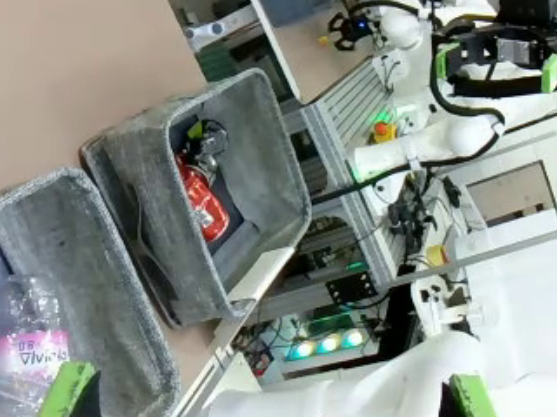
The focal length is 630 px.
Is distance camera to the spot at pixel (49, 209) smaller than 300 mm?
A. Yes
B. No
B
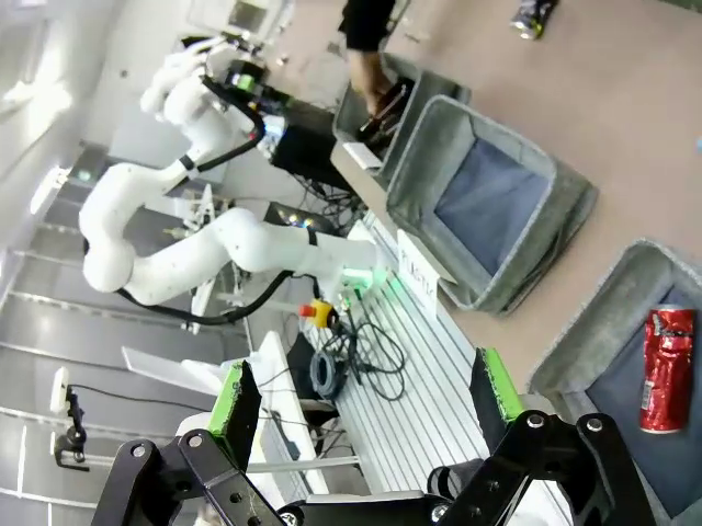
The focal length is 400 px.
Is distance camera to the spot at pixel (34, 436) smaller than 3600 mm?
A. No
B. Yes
B
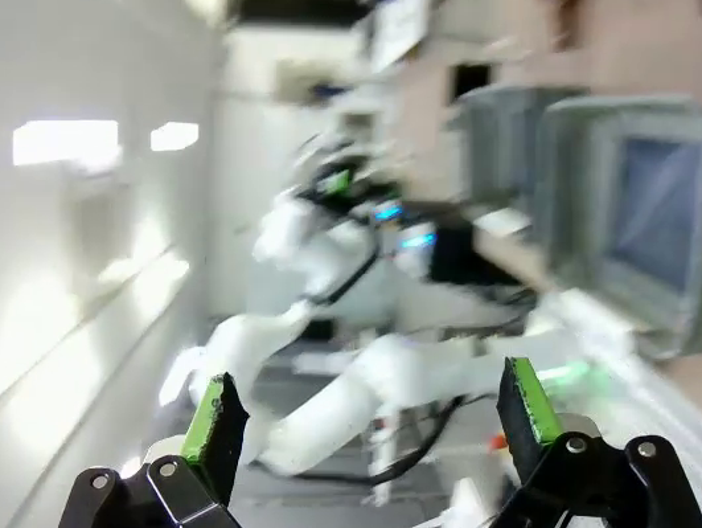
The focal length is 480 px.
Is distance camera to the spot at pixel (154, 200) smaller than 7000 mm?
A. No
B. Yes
B
